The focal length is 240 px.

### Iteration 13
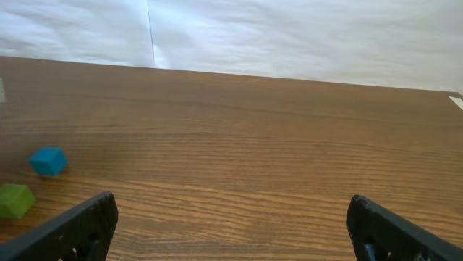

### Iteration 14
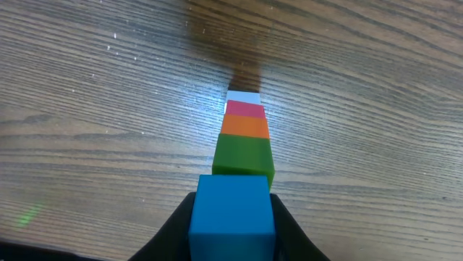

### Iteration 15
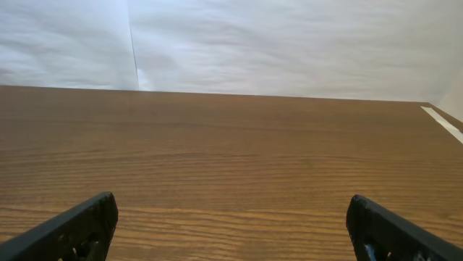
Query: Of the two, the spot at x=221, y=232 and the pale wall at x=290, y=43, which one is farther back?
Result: The pale wall at x=290, y=43.
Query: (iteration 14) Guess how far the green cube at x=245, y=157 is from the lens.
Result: Roughly 10 centimetres.
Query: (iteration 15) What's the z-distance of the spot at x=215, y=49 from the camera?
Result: Roughly 57 centimetres.
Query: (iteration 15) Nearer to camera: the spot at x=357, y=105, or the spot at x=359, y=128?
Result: The spot at x=359, y=128.
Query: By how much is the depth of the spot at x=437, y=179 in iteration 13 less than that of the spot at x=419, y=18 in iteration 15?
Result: 18 centimetres.
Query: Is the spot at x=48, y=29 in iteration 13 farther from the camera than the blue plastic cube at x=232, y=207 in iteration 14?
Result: Yes.
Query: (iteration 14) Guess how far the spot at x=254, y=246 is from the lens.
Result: Roughly 7 centimetres.
